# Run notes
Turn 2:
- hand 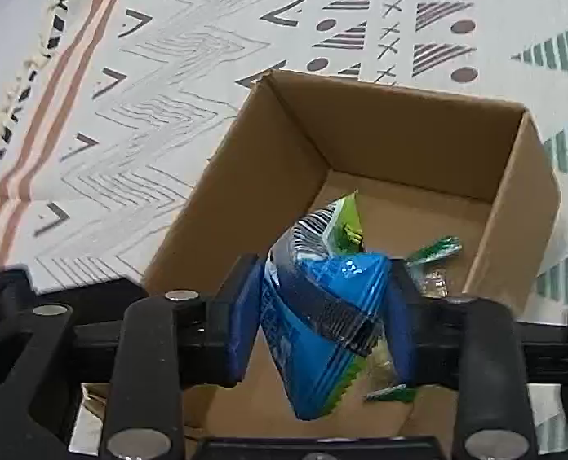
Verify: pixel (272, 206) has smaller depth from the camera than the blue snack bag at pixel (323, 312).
no

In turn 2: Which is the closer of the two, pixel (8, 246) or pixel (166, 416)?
pixel (166, 416)

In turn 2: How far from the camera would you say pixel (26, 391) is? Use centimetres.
7.0 centimetres

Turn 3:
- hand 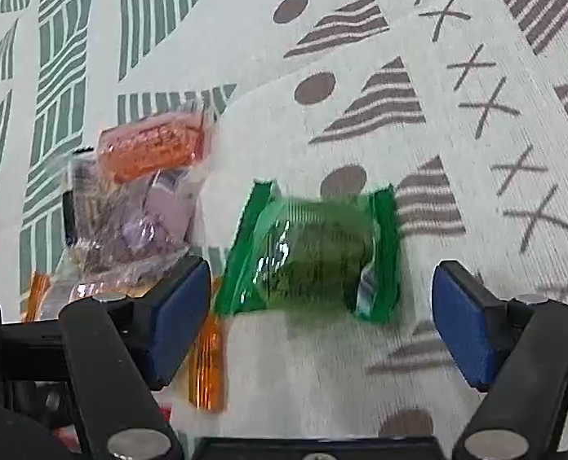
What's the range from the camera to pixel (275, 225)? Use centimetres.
18.1 centimetres

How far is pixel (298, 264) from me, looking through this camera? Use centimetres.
17.9 centimetres

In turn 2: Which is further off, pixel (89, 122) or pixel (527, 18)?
pixel (89, 122)

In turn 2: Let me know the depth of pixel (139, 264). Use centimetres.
43.3 centimetres

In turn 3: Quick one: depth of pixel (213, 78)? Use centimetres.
27.3 centimetres

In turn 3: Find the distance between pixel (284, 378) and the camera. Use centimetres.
20.2 centimetres

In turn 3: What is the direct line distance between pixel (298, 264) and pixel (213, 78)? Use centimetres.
12.9 centimetres

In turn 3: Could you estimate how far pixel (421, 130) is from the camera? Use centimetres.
20.8 centimetres

